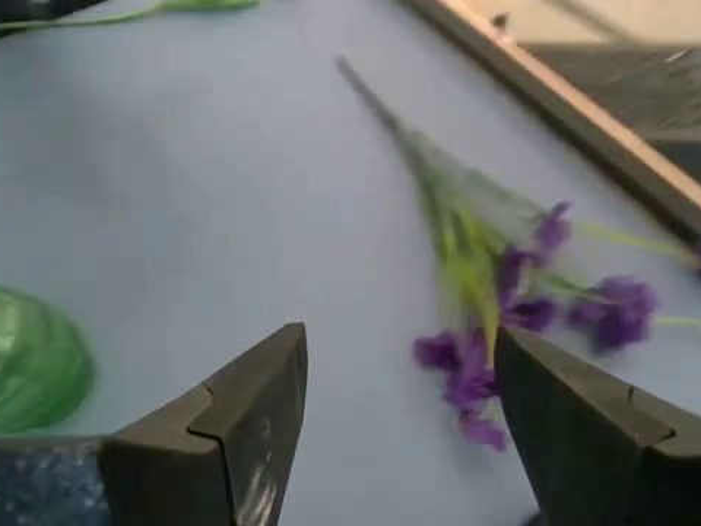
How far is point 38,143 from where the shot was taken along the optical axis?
0.412m

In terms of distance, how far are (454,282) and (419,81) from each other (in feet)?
0.657

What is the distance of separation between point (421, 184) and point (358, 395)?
0.522 ft

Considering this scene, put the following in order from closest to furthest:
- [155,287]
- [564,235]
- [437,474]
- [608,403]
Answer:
[608,403] → [437,474] → [564,235] → [155,287]

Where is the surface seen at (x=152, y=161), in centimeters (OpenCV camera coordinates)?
(-16.1, -8.3, 38.7)

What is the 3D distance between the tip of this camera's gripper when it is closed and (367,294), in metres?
0.197

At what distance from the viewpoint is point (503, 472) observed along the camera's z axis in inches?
9.56

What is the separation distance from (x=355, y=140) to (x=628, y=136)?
0.202 metres

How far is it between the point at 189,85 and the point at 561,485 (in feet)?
1.472

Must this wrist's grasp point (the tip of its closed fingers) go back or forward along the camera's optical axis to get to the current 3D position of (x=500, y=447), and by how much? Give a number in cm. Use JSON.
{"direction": "forward", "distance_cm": 12.5}

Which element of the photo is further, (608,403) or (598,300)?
(598,300)

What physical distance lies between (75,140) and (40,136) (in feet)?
0.117

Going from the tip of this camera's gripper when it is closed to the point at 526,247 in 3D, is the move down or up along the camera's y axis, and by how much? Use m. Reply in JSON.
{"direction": "up", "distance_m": 0.029}

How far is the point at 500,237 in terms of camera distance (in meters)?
0.294

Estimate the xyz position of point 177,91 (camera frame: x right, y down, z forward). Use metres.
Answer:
(-0.157, -0.156, 0.431)

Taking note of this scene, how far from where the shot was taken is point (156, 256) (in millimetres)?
337

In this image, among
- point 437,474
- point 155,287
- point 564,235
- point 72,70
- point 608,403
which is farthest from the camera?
point 72,70

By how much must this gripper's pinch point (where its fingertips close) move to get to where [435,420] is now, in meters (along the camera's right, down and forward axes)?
(0.035, 0.068, 0.152)

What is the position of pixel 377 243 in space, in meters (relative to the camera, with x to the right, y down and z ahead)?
(0.019, -0.014, 0.326)

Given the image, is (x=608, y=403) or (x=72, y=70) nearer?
(x=608, y=403)

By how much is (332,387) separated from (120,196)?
0.756 feet

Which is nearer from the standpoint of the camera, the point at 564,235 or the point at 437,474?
the point at 437,474

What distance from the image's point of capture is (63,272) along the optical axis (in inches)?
13.28

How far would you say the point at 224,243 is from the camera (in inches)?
13.29

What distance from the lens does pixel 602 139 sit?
339mm

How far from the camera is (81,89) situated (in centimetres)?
44.5

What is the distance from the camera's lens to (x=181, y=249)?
13.31 inches
